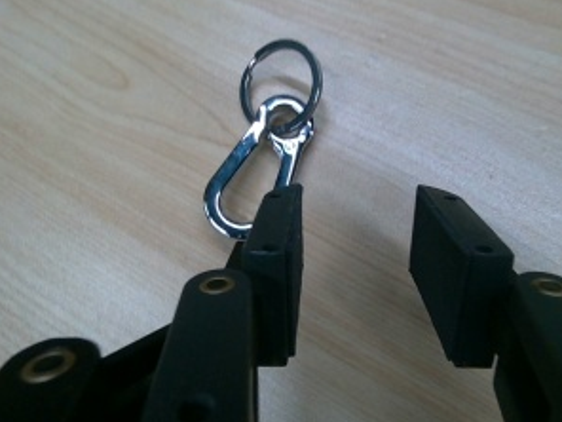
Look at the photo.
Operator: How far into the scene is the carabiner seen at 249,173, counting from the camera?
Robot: 0.134 m.
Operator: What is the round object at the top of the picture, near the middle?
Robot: It is a metal key ring.
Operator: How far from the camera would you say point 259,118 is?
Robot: 0.133 m.
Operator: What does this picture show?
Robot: A shiny metal carabiner with a ring attached lies on a light wood-grain surface, with the black jaws of an open gripper in front of it.
